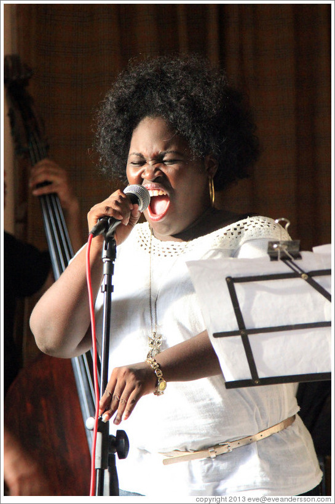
Q: distance from camera to the microphone at pixel (114,223), in metres? Use a full sentence.
A: The range from the camera to the microphone at pixel (114,223) is 1.61 metres.
Q: distance from camera to the microphone stand at pixel (102,432), in metres? Use a full sentence.
A: The range from the camera to the microphone stand at pixel (102,432) is 1.51 metres.
Q: distance from camera to the point at (47,197), in metres? Use a full sentence.
A: The range from the camera to the point at (47,197) is 2.38 metres.
Q: distance from camera to the point at (212,228), in metres? Use a full sentence.
A: The range from the camera to the point at (212,228) is 1.90 metres.
Q: distance from camera to the gold necklace at pixel (154,336), in metres? Use a full sentence.
A: The range from the camera to the gold necklace at pixel (154,336) is 1.78 metres.
Q: distance from camera to the music stand at pixel (267,316), in metres? Use a full sentence.
A: The range from the camera to the music stand at pixel (267,316) is 1.49 metres.
